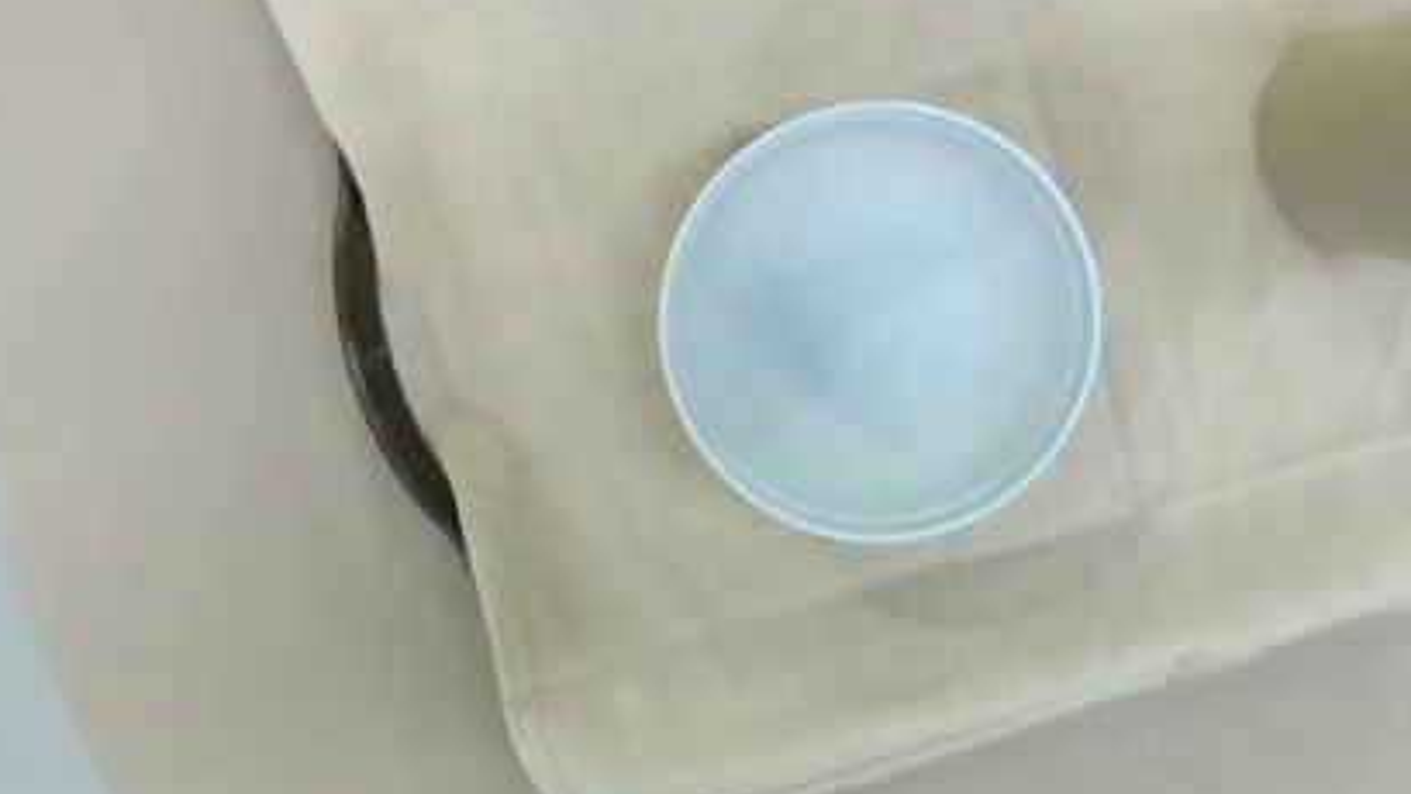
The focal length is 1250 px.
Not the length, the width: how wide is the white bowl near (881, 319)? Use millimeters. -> Probably around 122 mm.
